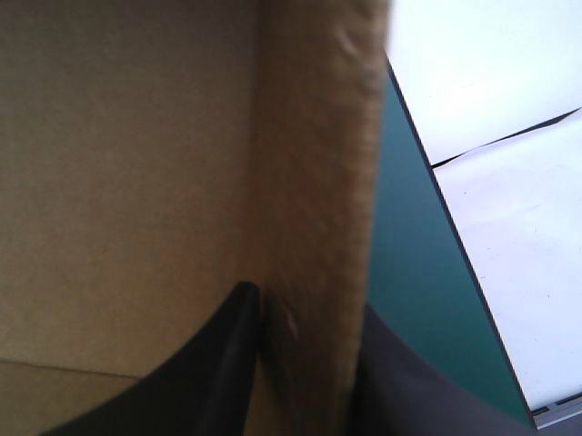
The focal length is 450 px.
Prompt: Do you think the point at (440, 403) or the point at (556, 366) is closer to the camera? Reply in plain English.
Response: The point at (440, 403), by the look of it.

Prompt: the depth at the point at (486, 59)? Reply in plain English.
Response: About 29.2cm from the camera.

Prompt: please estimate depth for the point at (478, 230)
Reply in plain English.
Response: Maybe 31.3cm.

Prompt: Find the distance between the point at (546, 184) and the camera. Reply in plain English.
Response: 31.1cm or so.

